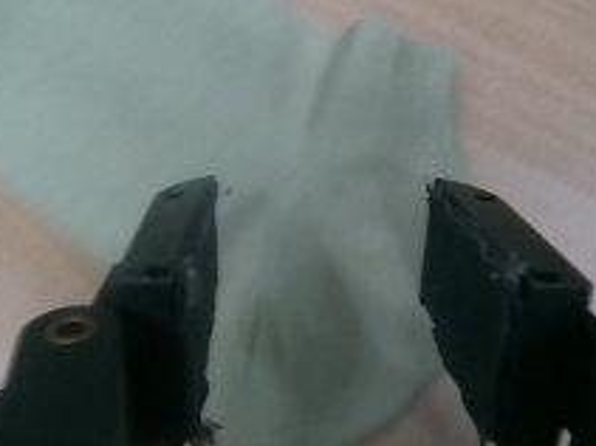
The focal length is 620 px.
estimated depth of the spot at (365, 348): 5 inches
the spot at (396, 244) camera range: 5 inches
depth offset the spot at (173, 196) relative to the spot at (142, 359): 1 inch
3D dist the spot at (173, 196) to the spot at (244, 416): 2 inches
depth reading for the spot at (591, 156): 6 inches
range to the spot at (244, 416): 5 inches
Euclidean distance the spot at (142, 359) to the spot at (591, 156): 5 inches
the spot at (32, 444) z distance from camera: 2 inches
